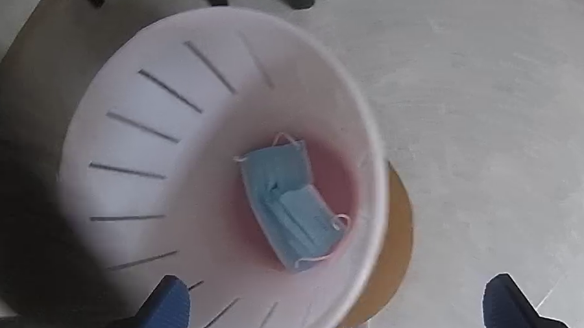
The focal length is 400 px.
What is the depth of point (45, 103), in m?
0.902
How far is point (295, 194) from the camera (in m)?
0.442
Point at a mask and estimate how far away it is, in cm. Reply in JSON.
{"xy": [294, 199], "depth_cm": 44.1}
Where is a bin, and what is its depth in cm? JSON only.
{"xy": [141, 108], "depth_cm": 31.8}
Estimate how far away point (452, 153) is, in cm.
73.0
